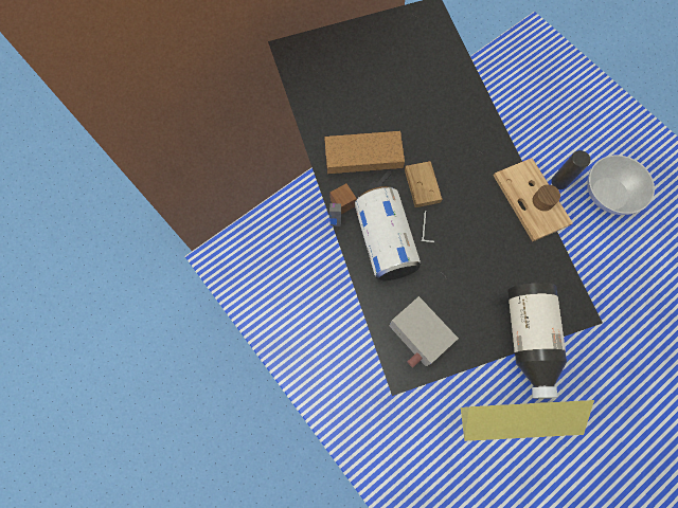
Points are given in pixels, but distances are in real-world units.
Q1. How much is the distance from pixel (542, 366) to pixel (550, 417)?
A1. 6.9 cm

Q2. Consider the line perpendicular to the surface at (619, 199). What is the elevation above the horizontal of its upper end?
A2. 90°

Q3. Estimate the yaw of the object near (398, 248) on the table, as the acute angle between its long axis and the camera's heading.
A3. 14°

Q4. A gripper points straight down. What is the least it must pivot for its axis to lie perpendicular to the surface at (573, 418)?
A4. 49°

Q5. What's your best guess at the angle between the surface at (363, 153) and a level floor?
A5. 0°

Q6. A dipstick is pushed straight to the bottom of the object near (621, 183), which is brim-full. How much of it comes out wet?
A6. 3.3 cm

